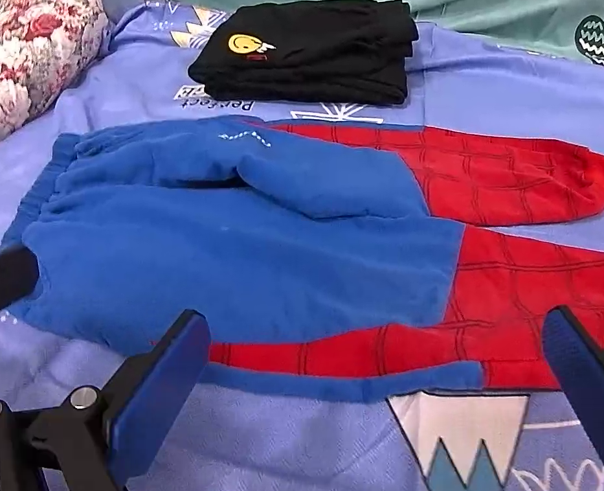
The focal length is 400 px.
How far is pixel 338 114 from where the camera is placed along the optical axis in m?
0.448

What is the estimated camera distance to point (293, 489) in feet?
0.582

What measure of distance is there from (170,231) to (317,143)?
0.179 meters

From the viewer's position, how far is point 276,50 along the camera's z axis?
428mm

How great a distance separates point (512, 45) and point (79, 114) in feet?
2.332

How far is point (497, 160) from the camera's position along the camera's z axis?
37.2 centimetres

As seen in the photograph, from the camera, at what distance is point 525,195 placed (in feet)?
1.066

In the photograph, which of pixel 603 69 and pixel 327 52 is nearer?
pixel 327 52

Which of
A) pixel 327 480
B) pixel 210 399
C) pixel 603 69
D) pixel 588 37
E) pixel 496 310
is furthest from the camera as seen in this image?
pixel 588 37

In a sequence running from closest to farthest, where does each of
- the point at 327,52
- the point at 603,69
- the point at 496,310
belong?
1. the point at 496,310
2. the point at 327,52
3. the point at 603,69

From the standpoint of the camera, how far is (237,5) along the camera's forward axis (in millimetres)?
664

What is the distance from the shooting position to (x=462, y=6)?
533 mm

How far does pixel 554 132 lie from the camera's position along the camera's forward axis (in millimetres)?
403

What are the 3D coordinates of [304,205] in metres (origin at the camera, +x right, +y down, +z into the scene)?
(0.002, -0.032, 0.325)

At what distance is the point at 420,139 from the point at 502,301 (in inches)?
8.53

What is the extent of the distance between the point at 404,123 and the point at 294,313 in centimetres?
27.5

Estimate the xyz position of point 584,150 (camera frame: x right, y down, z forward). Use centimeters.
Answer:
(29.6, -9.5, 33.5)

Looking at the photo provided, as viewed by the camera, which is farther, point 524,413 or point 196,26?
point 196,26

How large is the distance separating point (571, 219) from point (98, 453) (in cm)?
37.9

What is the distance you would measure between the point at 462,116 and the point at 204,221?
0.322 m

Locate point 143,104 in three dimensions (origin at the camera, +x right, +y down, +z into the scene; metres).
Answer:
(-0.229, -0.186, 0.502)

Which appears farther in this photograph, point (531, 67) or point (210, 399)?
point (531, 67)

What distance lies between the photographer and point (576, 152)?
13.46 inches
